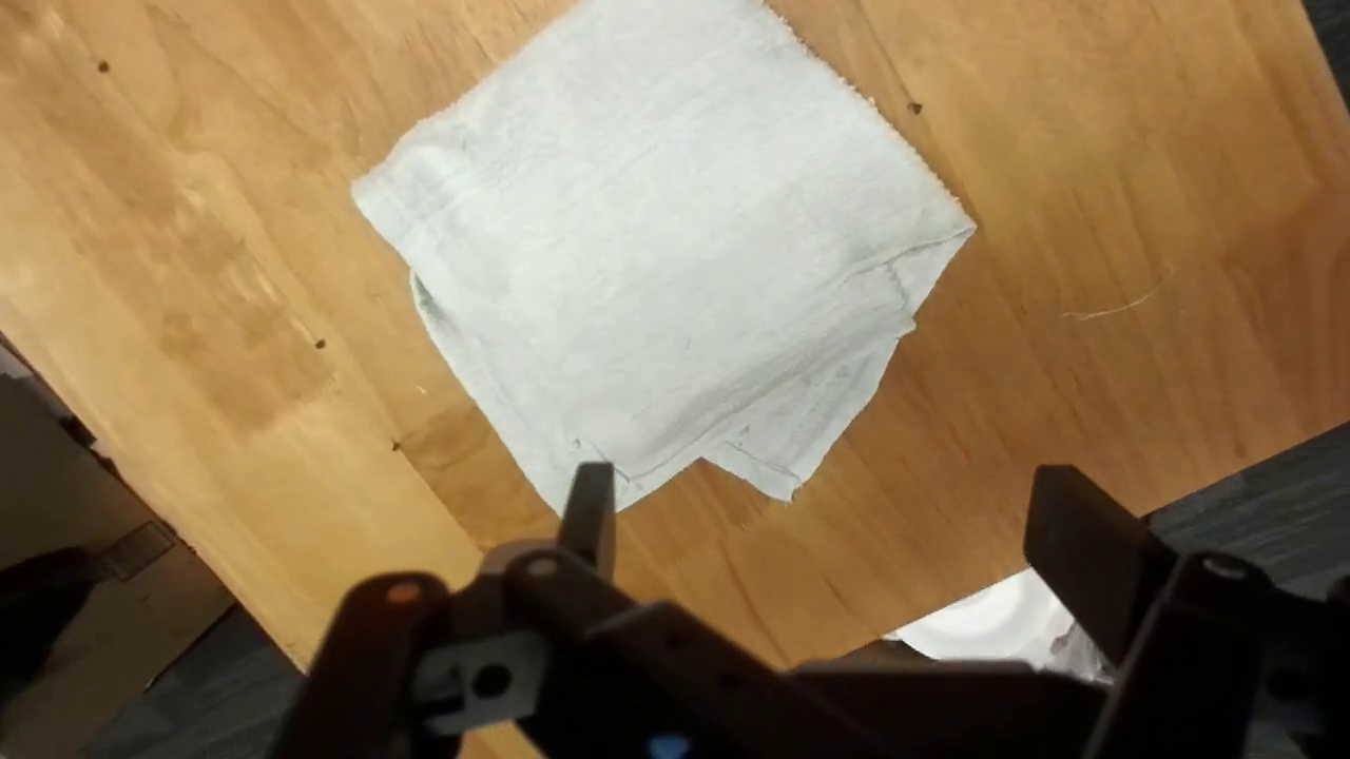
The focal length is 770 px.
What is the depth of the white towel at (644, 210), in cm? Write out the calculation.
Real span ≈ 23.1 cm
Opposite edges: (522, 49), (826, 451)
Span in the image = √((826 − 522)² + (451 − 49)²) = 504 px
Distance from the camera = focal length × real span ÷ span in the image = 770 × 23.1 ÷ 504 = 35.3 cm
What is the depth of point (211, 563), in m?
0.455
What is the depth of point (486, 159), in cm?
34.6
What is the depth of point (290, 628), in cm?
46.3
